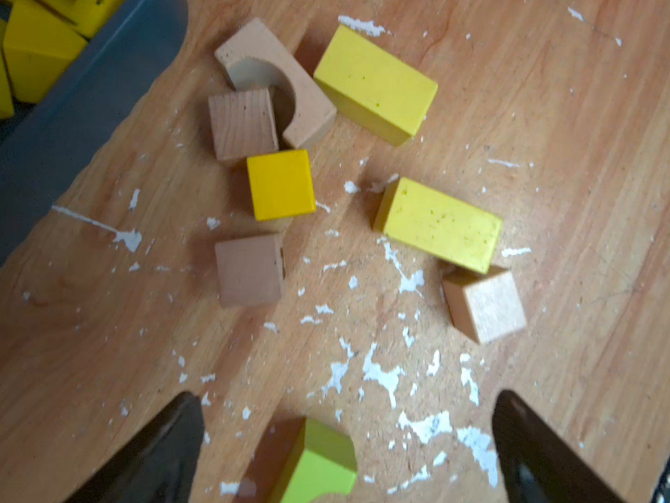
Please give the horizontal and the vertical move that line up the jaws with the yellow block seen at (383,95). Answer: That's 0.8 inches right and 2.2 inches up.
Do you need to move left to be aligned with the pale tan wooden block seen at (258,62)? Return a boolean. Answer: true
How far is the yellow cube seen at (282,192) from where the fingertips are? Answer: It measures 3.9 inches.
